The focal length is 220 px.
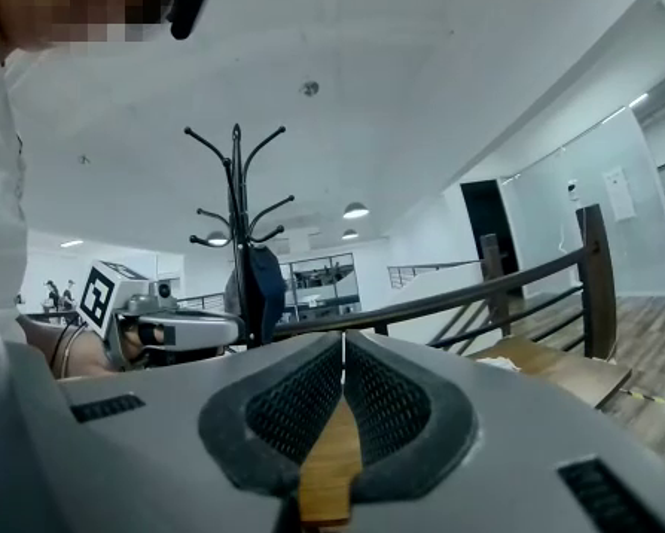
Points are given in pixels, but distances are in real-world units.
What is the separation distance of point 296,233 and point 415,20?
19.164ft

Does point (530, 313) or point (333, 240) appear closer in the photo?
point (530, 313)

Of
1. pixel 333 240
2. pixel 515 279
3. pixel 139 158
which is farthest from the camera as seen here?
pixel 333 240

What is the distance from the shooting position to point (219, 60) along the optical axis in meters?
1.705

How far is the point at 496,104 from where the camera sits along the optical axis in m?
1.452

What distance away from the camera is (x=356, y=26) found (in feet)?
4.999

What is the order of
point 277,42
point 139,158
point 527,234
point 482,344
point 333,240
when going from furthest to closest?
1. point 333,240
2. point 527,234
3. point 139,158
4. point 482,344
5. point 277,42

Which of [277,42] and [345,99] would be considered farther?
[345,99]

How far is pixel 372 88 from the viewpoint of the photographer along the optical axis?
8.293ft

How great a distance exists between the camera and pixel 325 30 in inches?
61.33

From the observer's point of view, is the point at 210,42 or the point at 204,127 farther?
the point at 204,127

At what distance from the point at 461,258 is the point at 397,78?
303.2cm

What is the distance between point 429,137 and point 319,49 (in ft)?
6.783

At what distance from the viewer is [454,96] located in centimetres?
199.0

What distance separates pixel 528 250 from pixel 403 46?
13.476ft

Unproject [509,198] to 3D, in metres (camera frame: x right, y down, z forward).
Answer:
(3.448, -1.174, 3.492)

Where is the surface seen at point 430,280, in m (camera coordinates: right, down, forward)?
(1.156, 0.195, 2.550)

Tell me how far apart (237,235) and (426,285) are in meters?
2.391

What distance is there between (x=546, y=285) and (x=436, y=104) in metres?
3.634

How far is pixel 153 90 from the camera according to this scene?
1815 millimetres

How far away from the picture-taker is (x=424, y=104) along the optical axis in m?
2.694

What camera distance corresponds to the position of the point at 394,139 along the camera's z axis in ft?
12.751

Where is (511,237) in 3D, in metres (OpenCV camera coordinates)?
(3.392, -0.415, 3.547)
